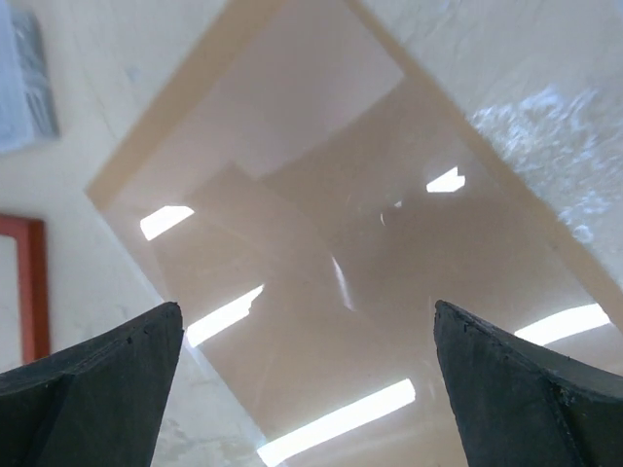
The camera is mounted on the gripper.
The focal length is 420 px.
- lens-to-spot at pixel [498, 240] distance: 29.5 cm
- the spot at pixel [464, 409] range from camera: 11.8 cm
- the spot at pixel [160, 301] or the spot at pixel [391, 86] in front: the spot at pixel [391, 86]
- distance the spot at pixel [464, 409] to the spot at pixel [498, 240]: 20.3 cm
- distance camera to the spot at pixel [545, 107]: 27.7 cm
